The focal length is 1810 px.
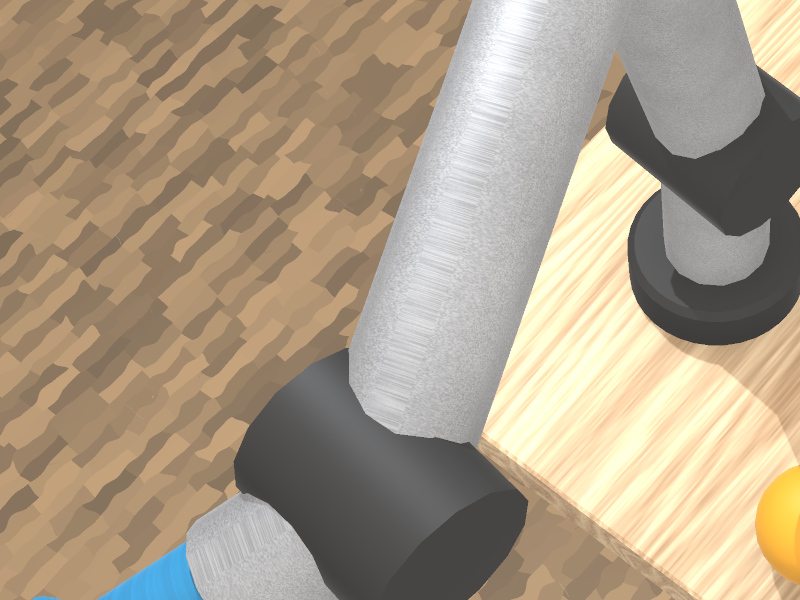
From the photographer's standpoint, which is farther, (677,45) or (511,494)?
(677,45)

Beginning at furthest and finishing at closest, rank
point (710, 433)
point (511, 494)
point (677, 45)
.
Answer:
1. point (710, 433)
2. point (677, 45)
3. point (511, 494)

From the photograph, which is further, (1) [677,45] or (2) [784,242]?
(2) [784,242]

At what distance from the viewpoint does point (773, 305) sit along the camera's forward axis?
979mm

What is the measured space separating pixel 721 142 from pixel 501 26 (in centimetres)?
23.7

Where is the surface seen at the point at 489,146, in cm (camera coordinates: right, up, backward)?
(3.2, 5.5, -64.7)

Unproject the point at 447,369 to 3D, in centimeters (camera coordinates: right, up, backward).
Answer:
(1.7, -2.5, -64.3)

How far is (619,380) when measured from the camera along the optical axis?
1005 mm

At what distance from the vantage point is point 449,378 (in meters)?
0.643

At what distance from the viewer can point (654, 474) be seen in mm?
974

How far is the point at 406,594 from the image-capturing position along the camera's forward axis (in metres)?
0.636

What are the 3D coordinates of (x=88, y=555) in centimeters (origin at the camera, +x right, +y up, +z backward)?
(-33.1, -27.1, -191.8)

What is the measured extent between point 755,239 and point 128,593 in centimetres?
42.4

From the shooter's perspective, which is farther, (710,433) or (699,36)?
(710,433)

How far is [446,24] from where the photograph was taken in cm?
219.8

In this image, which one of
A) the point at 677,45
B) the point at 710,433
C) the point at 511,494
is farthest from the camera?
the point at 710,433

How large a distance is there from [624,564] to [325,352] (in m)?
0.412

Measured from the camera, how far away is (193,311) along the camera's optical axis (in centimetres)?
205.0

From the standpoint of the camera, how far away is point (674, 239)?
3.174 feet

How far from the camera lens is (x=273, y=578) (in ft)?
2.141

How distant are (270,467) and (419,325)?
0.244 ft

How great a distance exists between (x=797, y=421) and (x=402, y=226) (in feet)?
1.290

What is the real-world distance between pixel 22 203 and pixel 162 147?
18.0cm
